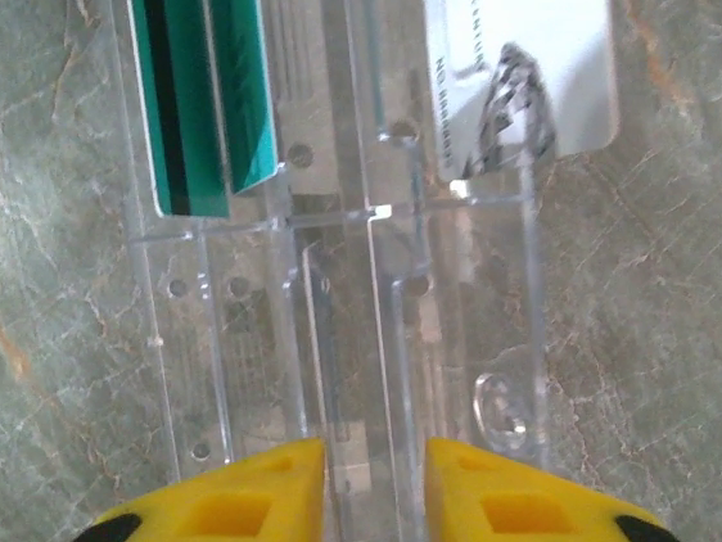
Question: What's the depth of the spot at (335, 519) in this frame (centimeters)? Return JSON.
Answer: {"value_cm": 19.7}

Question: Can you tell how far the spot at (170, 299) is from the camera (centimeters)? Return JSON.
Answer: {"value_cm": 18.3}

Question: Does the spot at (517, 37) sit beyond the 4 cm mark from the camera? Return JSON.
Answer: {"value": true}

Question: What is the distance between the camera and the spot at (48, 172) (centimeters)? Return JSON.
Answer: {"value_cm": 17.6}

Question: how far is the spot at (517, 37) from the spot at (648, 505) in real life
Report lengths in centimeters. Return JSON.
Answer: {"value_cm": 21.4}

Question: what is distance of the spot at (341, 226) to the camera
Report lengths in centimeters. Return JSON.
Answer: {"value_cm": 18.8}

Question: quick q: the spot at (5, 159) under 13 cm from the cam? Return JSON.
Answer: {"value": false}

Question: How far back from the lens is the spot at (648, 505) (centimeters)? Return JSON.
Answer: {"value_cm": 21.3}

